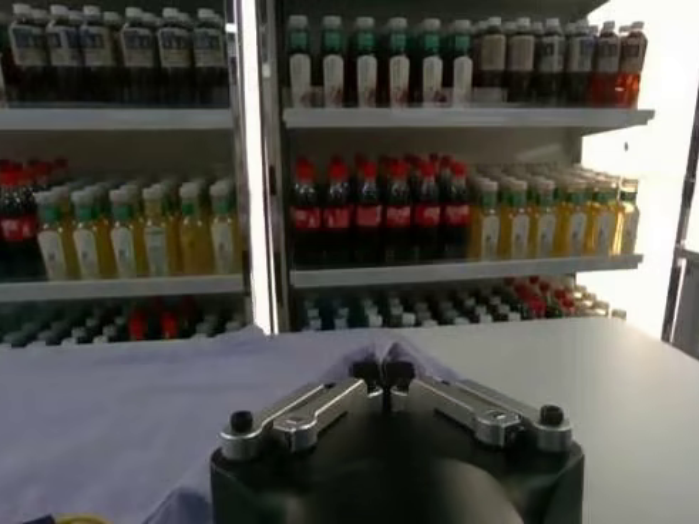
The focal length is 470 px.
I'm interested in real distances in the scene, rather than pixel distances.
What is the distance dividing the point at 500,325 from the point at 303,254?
1.990 ft

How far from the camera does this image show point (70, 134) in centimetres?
130.4

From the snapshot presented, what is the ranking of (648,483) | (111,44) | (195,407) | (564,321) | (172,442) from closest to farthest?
1. (648,483)
2. (172,442)
3. (195,407)
4. (564,321)
5. (111,44)

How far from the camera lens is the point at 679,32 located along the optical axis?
4.815 feet

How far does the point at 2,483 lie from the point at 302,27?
0.97 m

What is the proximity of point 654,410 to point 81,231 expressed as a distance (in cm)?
108.1

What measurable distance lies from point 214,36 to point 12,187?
53.4 centimetres

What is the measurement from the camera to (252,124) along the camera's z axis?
918mm

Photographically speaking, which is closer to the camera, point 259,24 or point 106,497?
point 106,497

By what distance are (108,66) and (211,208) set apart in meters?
0.36

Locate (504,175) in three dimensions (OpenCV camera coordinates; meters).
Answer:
(0.400, -0.221, 1.198)

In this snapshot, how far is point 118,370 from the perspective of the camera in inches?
19.26

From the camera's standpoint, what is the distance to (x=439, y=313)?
4.093 ft

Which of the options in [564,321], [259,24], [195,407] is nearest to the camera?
[195,407]

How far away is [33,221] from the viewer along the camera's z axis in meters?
1.04

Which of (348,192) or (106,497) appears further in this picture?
(348,192)

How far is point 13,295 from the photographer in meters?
1.04

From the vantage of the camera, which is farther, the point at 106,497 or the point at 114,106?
the point at 114,106

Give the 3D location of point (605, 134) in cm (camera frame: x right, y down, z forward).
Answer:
(75.9, -37.7, 136.2)

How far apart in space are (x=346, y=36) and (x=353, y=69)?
0.08 metres

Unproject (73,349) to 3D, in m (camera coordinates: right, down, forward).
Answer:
(-0.309, 0.098, 0.539)

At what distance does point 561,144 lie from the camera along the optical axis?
1446mm

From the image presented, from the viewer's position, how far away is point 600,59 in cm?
108.2
